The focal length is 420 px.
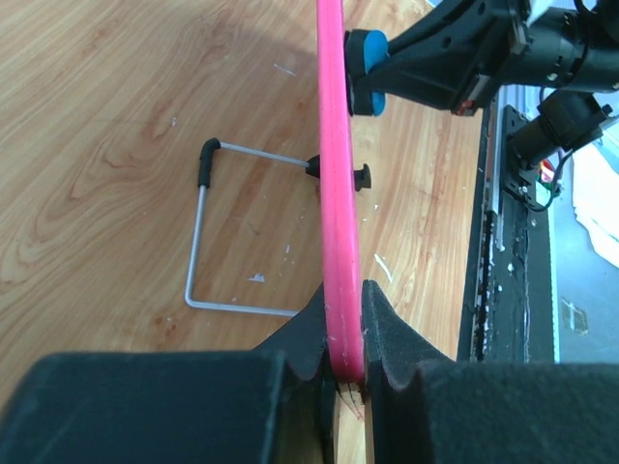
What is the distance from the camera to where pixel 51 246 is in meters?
0.302

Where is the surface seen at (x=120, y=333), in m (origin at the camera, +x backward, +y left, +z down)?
(-0.299, 0.128, 0.069)

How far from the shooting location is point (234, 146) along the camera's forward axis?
40.2cm

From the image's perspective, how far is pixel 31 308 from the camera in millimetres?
283

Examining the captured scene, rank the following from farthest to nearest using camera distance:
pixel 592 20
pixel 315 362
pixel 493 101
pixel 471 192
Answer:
1. pixel 493 101
2. pixel 471 192
3. pixel 592 20
4. pixel 315 362

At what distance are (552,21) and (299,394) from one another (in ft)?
1.080

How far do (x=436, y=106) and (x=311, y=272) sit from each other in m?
0.180

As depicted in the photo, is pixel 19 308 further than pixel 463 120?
No

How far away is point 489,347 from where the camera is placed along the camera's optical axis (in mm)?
449

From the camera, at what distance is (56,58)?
36.1 cm

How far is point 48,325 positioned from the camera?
28.3cm

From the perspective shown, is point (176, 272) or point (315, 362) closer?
point (315, 362)

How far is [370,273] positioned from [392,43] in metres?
0.211

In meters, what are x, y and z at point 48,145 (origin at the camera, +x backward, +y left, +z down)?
(-0.330, 0.191, -0.064)

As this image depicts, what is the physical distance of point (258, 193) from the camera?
1.293 feet

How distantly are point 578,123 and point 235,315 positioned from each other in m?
0.515

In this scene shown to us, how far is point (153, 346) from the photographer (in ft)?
0.998
